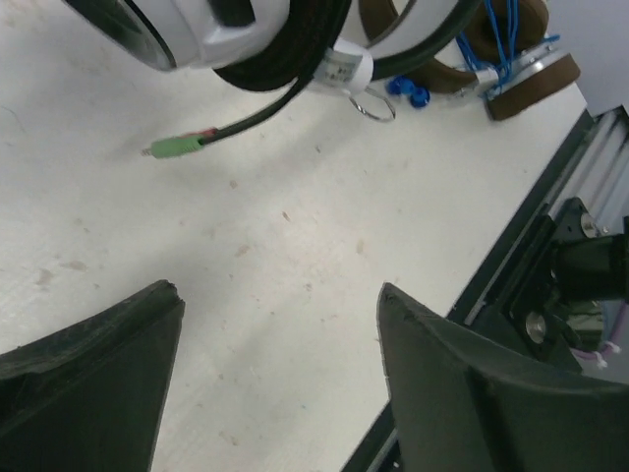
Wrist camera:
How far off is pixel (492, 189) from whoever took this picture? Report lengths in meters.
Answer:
around 0.431 m
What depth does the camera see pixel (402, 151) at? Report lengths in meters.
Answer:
around 0.372 m
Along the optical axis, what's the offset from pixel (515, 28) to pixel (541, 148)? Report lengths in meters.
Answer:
around 0.100 m
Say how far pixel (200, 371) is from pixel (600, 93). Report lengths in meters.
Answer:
around 0.648 m
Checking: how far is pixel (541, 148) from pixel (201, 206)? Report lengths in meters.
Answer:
around 0.402 m
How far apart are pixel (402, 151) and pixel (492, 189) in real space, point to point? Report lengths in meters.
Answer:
around 0.120 m
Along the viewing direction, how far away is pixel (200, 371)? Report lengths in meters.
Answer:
around 0.248 m
